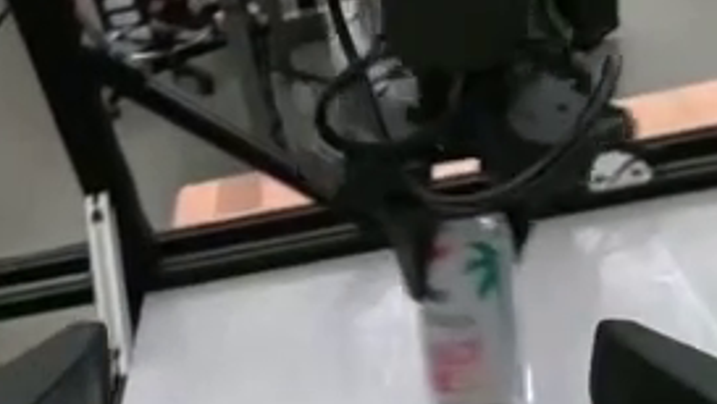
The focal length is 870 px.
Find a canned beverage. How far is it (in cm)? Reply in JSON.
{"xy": [471, 342], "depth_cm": 48.4}
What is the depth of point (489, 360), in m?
0.485
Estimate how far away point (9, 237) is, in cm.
280.5
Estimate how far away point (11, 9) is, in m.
0.649
